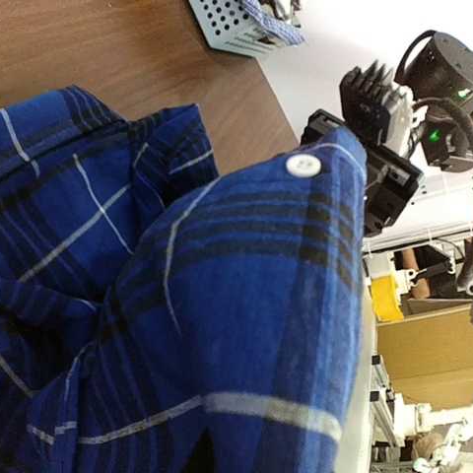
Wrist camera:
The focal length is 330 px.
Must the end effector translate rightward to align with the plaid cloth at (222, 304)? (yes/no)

No.

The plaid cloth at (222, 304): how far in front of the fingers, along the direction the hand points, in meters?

0.018 meters.

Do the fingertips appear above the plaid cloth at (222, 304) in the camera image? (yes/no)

No.

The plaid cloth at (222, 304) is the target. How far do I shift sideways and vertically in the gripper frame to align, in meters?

Left 0.011 meters, then up 0.031 meters.

